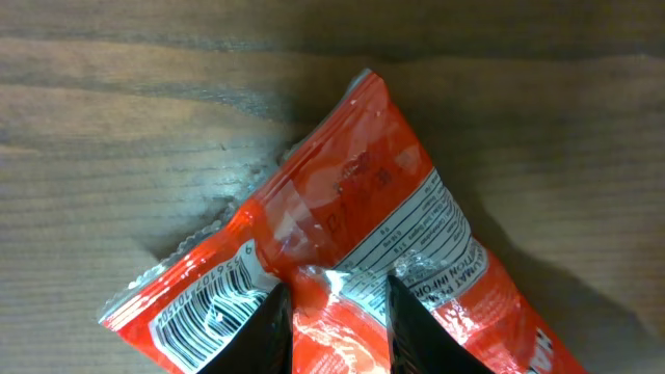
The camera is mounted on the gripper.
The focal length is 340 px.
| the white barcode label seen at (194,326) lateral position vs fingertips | Left by 3.9 cm |
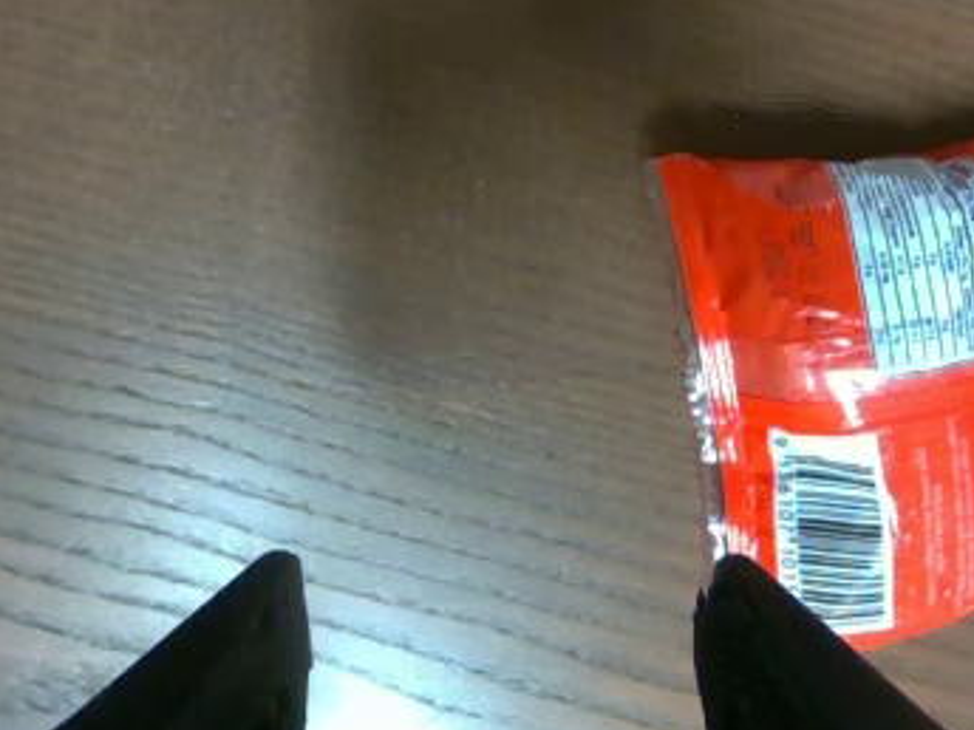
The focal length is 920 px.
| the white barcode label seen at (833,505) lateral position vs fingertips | Right by 6.5 cm |
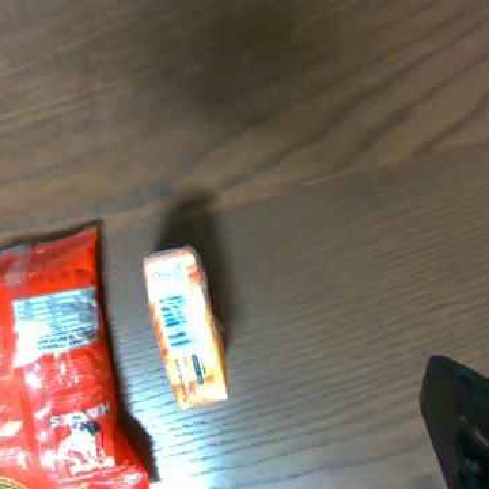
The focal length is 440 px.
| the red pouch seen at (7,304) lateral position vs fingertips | Left by 9.6 cm |
